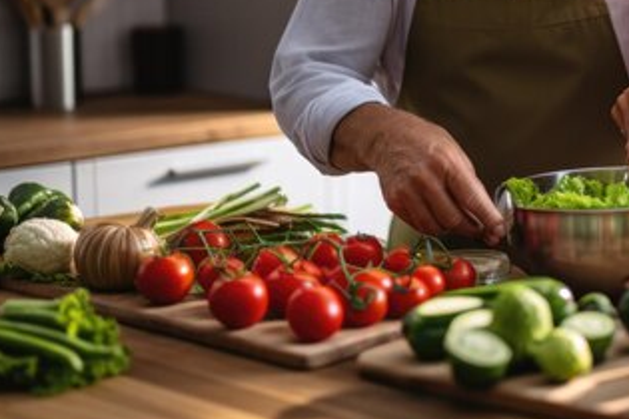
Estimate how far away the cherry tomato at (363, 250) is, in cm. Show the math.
Edge pixels: (342, 250), (384, 250)
True size: about 6.0 cm
Apparent size = 384 - 342 = 42 px
Focal length: about 1690 px
Distance from the camera = focal length * true size / apparent size = 1690 * 6.0 / 42 = 241.4 cm
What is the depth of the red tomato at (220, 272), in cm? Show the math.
Edge pixels: (198, 285), (241, 260)
True size: about 7.0 cm
Apparent size = sqrt((241 - 198)^2 + (285 - 260)^2) = 50 px
Distance from the camera = focal length * true size / apparent size = 1690 * 7.0 / 50 = 236.6 cm
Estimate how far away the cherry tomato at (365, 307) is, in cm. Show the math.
Edge pixels: (361, 281), (361, 328)
True size: about 6.1 cm
Apparent size = 328 - 281 = 47 px
Distance from the camera = focal length * true size / apparent size = 1690 * 6.1 / 47 = 219.3 cm
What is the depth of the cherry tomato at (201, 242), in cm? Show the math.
Edge pixels: (175, 248), (221, 228)
True size: about 7.5 cm
Apparent size = sqrt((221 - 175)^2 + (248 - 228)^2) = 50 px
Distance from the camera = focal length * true size / apparent size = 1690 * 7.5 / 50 = 253.5 cm
